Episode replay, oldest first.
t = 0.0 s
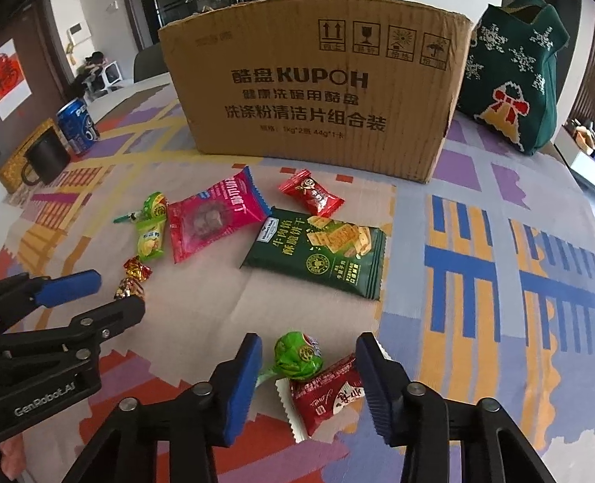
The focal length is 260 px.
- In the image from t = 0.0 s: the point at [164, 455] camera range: 0.101 meters.
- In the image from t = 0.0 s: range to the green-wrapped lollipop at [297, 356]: 0.115 meters.
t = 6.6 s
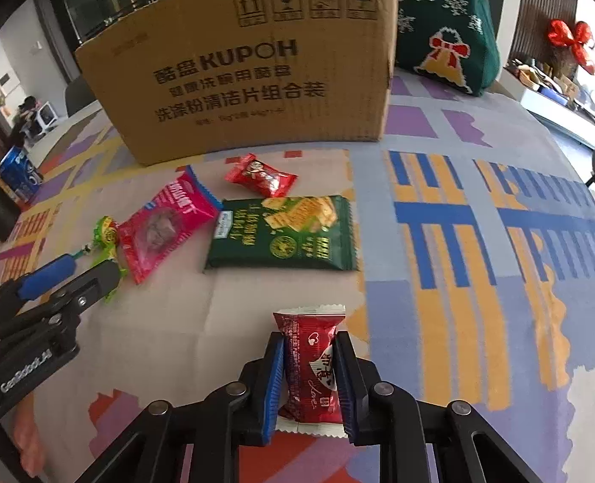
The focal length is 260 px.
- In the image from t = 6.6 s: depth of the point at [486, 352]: 0.106 meters.
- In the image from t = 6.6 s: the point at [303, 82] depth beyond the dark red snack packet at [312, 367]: 0.055 meters.
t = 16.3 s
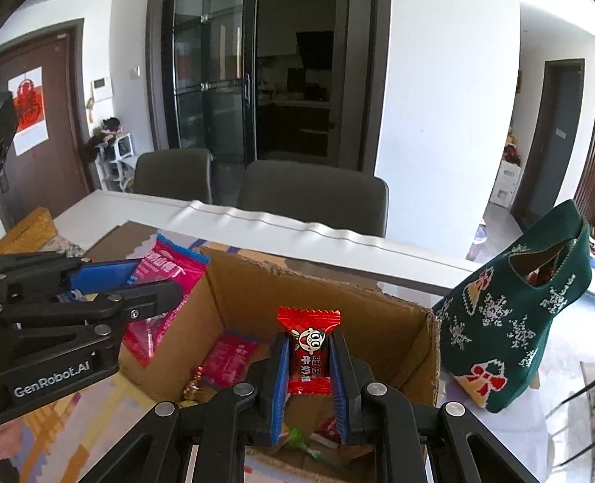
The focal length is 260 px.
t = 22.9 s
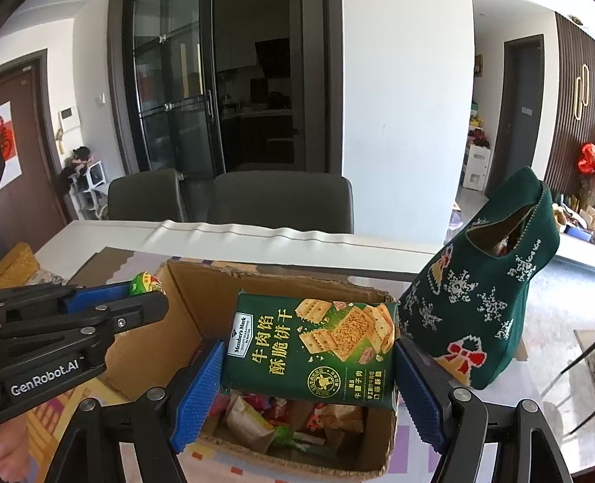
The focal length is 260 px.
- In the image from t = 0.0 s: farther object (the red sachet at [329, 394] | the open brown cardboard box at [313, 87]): The open brown cardboard box.
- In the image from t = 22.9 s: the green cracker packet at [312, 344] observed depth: 0.106 meters.
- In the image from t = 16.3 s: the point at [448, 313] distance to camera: 0.266 meters.
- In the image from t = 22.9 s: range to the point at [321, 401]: 0.095 meters.
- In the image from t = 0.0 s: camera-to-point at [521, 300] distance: 0.136 meters.
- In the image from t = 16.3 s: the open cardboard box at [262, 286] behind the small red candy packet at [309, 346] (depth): 0.143 meters.
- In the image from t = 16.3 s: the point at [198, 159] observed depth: 0.777 meters.
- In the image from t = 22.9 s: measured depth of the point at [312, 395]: 0.096 meters.
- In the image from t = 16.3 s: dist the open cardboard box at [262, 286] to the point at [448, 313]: 0.219 meters.
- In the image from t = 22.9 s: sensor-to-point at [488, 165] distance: 2.568 meters.
